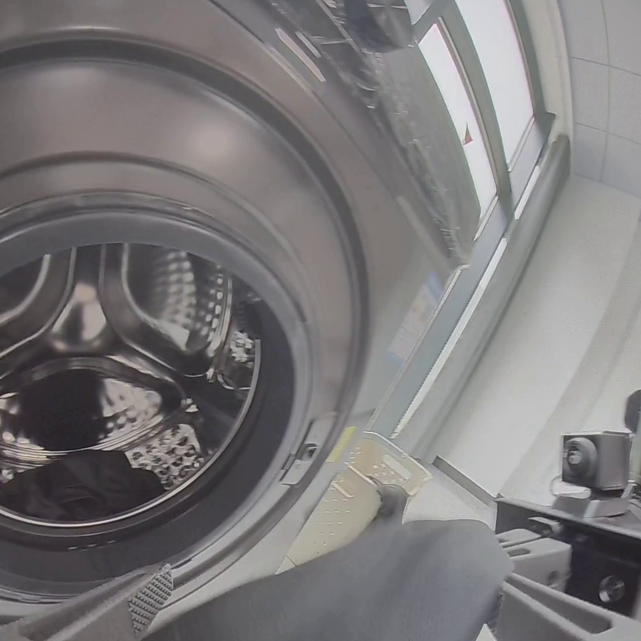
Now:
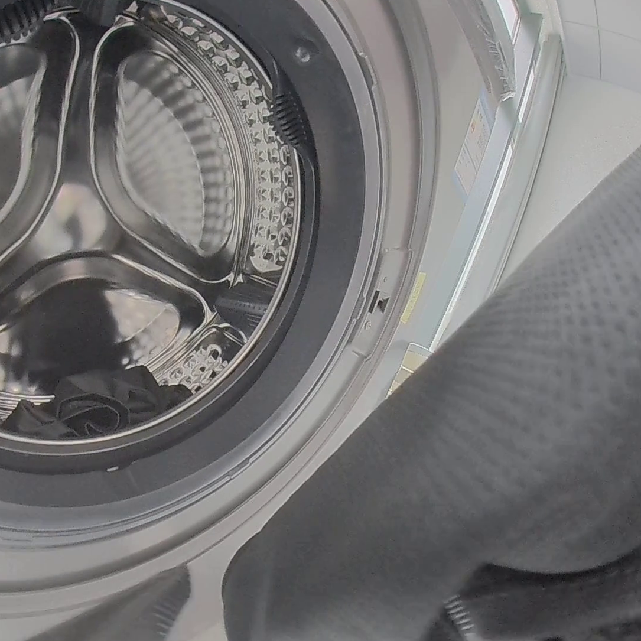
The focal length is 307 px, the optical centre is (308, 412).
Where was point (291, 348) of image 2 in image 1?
[235, 479]
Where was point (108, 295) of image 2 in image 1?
[101, 381]
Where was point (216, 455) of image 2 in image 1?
[169, 552]
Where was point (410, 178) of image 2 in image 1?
[343, 365]
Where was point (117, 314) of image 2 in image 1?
[107, 395]
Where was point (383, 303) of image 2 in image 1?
[312, 451]
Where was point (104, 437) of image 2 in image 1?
[89, 522]
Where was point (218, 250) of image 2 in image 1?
[200, 351]
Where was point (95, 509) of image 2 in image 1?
[81, 584]
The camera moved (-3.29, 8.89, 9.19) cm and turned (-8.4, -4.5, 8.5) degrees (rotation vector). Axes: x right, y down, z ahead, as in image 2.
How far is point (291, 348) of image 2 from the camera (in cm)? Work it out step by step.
Same point in image 1: (235, 479)
Lens distortion: small
Without the rotation = (235, 479) rotated by (8.4, 4.5, -8.5) degrees = (268, 440)
Disparity in y = 440 - 348 = 92 px
Pixels from centre = 440 - 412 = 28 px
Depth = (focal length * move down - pixels from centre * move ahead) / disparity = (307 * 8.89 - 28 * 9.19) / 92 = (2729.23 - 257.32) / 92 = 2471.91 / 92 = 26.9 cm
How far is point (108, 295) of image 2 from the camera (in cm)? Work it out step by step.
Same point in image 1: (101, 381)
Lens distortion: too large to triangulate
Estimated depth: about 34.3 cm
